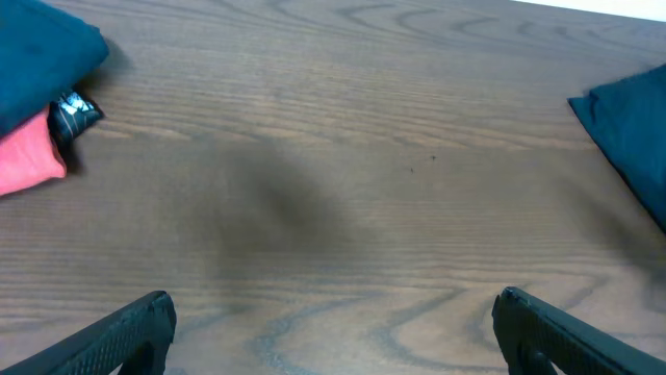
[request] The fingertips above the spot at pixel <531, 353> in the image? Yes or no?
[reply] yes
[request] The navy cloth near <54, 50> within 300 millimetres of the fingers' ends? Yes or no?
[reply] no
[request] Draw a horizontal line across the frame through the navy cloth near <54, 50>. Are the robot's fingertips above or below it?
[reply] below
